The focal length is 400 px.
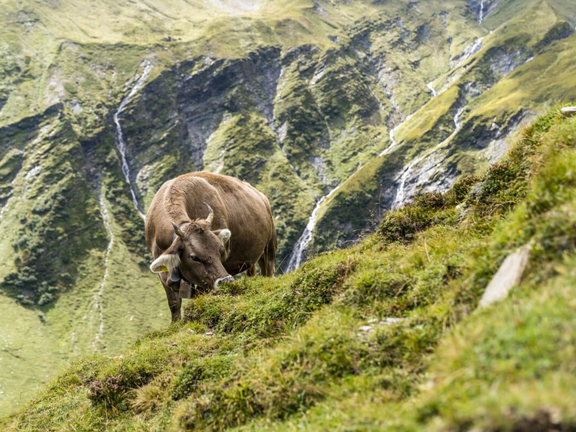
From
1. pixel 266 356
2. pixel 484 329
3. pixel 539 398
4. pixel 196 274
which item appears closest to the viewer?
pixel 539 398

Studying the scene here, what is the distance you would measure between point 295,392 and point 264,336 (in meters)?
2.28

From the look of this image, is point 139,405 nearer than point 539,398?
No

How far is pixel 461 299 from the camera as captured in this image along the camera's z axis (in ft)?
15.7

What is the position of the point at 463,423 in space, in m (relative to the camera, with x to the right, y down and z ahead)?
(1.23, 1.45, 2.76)

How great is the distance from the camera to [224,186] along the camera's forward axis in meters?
17.3

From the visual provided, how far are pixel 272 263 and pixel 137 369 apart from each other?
14117mm

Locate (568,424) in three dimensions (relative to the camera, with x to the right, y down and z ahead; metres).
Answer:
(1.80, 1.34, 2.54)

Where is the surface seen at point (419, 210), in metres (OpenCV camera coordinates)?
(3.01, -0.13, 9.09)

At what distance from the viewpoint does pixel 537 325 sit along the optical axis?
3141mm

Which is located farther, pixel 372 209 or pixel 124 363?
pixel 372 209

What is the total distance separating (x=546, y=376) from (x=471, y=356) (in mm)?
544

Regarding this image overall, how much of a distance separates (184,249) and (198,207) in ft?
9.40

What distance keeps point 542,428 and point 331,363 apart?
2.67 meters

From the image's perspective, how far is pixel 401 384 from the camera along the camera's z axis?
428cm

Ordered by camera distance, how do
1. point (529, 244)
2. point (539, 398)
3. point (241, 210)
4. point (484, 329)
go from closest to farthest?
point (539, 398) → point (484, 329) → point (529, 244) → point (241, 210)

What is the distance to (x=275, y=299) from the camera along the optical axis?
8.42 m

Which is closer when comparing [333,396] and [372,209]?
[333,396]

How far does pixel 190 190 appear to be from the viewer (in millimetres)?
14962

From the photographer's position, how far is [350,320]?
18.4ft

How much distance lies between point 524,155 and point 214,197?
10806 mm

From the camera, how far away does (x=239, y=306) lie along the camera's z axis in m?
9.17

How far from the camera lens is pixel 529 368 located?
2842 mm
